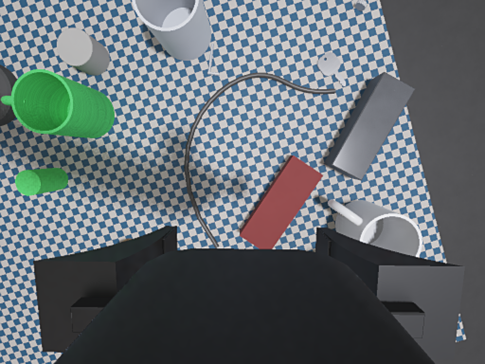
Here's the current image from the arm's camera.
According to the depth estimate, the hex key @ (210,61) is 0.360 meters from the camera.
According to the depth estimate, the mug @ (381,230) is 0.380 meters from the camera.
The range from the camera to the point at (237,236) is 0.390 meters.
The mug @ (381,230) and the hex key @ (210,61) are 0.342 meters apart.
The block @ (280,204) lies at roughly 0.358 meters from the camera.
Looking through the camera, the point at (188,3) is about 0.341 meters away.
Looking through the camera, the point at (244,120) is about 0.371 meters away.
